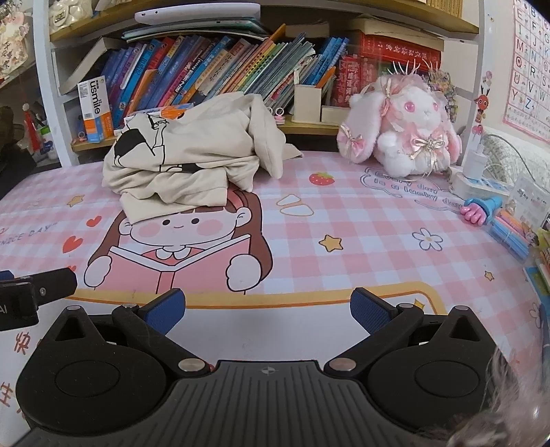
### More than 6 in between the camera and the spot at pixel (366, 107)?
yes

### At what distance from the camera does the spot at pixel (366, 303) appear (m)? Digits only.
0.107

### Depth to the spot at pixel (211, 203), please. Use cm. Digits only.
30.6

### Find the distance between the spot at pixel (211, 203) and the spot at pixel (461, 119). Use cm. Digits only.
55.6

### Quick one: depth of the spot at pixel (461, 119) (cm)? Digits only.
41.0

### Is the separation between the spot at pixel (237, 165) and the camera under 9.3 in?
no

